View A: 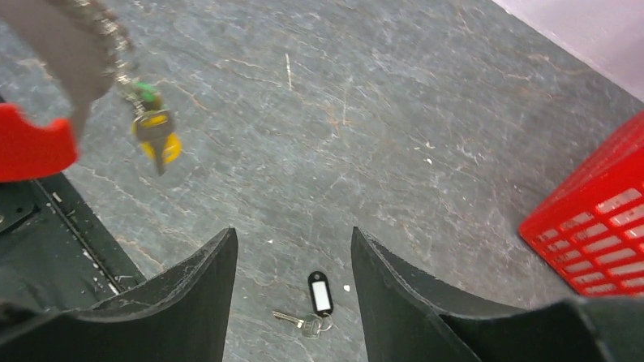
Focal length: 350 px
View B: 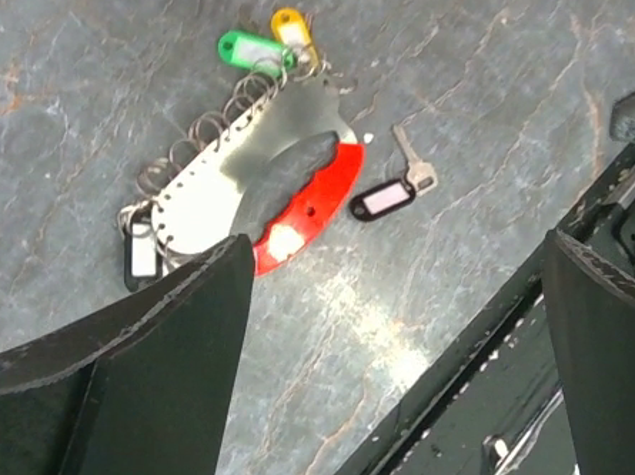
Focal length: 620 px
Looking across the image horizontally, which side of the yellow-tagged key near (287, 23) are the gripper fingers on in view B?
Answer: Right
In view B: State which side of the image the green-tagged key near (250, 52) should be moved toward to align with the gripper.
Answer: Right
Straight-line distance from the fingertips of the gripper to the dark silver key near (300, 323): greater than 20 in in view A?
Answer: No
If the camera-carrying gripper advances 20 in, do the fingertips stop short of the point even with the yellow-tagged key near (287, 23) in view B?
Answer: No
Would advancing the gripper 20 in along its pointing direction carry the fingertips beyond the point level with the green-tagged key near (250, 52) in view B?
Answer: Yes
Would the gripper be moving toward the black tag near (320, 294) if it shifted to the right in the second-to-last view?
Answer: Yes
